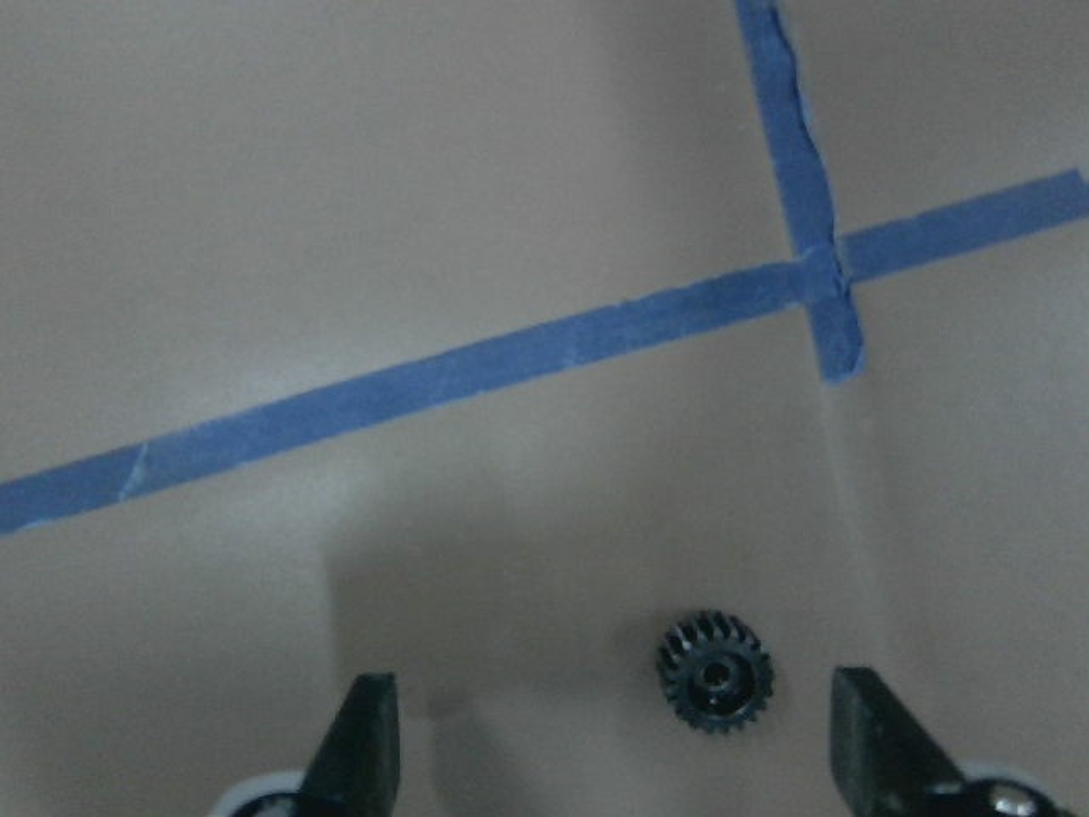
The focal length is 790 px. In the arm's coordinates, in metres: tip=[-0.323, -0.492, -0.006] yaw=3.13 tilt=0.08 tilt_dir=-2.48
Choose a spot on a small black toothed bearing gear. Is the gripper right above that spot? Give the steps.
Small black toothed bearing gear: at (717, 673)
Where the gripper would land: (608, 688)
Offset right in the picture ≈ 0.021 m
Offset up in the picture ≈ 0.004 m
Picture right, in the arm's axes = (cos(yaw), sin(yaw)) = (cos(3.13), sin(3.13)) = (-1.000, 0.012)
Picture up, in the arm's axes = (-sin(yaw), cos(yaw)) = (-0.012, -1.000)
Move = offset right × picture right + offset up × picture up = 0.021 × (-1.000, 0.012) + 0.004 × (-0.012, -1.000) = (-0.021, -0.004) m
New position = tip + move = (-0.323, -0.492) + (-0.021, -0.004) = (-0.344, -0.496) m
Length of the move = √((-0.021)² + (-0.004)²) = 0.021 m
Lined up (within 0.02 m)? 0.021 ≥ 0.02, so no
